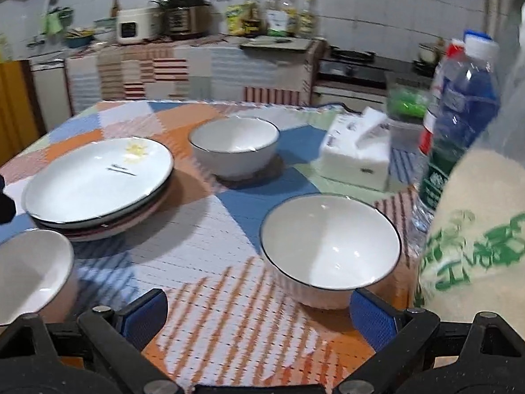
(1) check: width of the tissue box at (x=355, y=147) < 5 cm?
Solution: nope
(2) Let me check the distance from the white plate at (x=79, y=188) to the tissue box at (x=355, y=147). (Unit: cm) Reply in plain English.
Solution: The tissue box at (x=355, y=147) lies at a distance from the white plate at (x=79, y=188) of about 37.4 cm.
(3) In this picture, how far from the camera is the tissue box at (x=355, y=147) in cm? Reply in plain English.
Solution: The camera sees the tissue box at (x=355, y=147) at a depth of 41.4 cm.
